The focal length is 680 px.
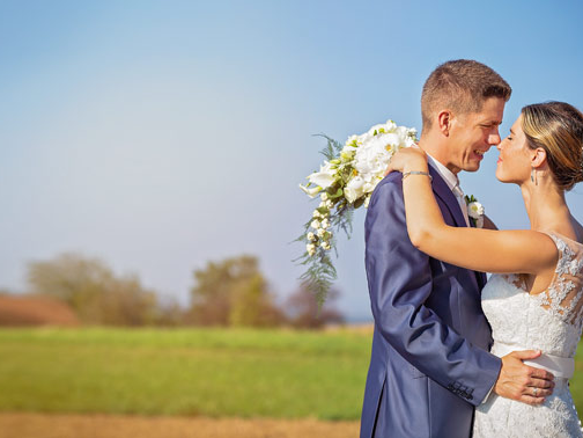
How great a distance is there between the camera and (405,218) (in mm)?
2896

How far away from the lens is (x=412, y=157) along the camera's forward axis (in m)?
3.02

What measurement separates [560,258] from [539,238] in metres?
0.15

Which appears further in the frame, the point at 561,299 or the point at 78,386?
the point at 78,386

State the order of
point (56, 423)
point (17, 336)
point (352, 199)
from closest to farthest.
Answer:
1. point (352, 199)
2. point (56, 423)
3. point (17, 336)

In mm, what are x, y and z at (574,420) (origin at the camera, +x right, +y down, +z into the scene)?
(1233, 875, 2954)

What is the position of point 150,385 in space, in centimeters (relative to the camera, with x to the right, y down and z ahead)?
(-290, 342, 1406)

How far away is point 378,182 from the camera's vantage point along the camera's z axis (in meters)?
3.26

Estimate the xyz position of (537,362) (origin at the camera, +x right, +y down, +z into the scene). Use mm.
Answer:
(1042, 605, 2874)

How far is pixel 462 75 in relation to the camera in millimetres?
3161

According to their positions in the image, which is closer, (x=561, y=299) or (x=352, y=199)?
(x=561, y=299)

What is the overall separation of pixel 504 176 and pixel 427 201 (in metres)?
0.55

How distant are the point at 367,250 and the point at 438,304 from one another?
386mm

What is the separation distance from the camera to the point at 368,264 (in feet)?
9.90

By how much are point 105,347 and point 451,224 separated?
1841cm

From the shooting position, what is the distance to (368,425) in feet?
9.99

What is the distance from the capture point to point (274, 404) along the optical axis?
1179 centimetres

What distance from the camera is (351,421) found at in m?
10.7

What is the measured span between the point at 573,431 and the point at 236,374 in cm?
1234

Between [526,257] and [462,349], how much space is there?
46 centimetres

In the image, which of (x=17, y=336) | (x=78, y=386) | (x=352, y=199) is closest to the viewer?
(x=352, y=199)

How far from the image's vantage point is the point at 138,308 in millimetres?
23922

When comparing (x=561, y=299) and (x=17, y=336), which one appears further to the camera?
(x=17, y=336)
